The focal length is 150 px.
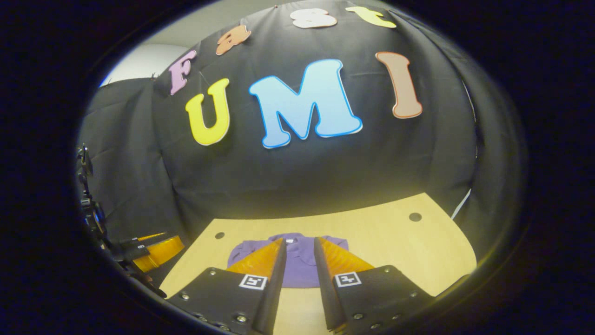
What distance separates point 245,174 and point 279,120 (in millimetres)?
284

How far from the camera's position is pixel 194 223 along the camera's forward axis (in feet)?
2.723

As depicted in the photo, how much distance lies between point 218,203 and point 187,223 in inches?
20.65

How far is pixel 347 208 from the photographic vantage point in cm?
59.5

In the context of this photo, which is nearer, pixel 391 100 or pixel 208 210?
pixel 391 100

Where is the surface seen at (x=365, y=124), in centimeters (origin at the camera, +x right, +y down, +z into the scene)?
(22.5, -17.8, 44.5)

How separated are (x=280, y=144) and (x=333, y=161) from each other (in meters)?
0.196

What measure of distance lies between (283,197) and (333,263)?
1.724 ft

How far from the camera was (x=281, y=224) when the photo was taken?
2.000 feet

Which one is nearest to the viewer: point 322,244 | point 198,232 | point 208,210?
point 322,244

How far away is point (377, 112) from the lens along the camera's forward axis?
42.3 centimetres

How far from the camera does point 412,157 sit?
0.469 metres

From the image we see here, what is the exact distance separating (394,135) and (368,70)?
0.282m

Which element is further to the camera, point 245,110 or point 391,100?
point 245,110

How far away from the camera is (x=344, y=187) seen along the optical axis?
555mm

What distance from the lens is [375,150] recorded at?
479 mm

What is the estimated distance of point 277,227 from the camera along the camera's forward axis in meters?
0.593

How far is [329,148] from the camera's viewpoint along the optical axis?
0.496m

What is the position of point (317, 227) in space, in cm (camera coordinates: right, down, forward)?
(7.5, 25.0, 54.9)

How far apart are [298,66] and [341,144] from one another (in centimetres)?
35.4

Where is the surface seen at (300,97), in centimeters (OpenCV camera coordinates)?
(0.8, -27.9, 44.0)

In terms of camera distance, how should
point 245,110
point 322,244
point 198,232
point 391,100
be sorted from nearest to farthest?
1. point 322,244
2. point 391,100
3. point 245,110
4. point 198,232

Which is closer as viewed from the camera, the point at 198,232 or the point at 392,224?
the point at 392,224
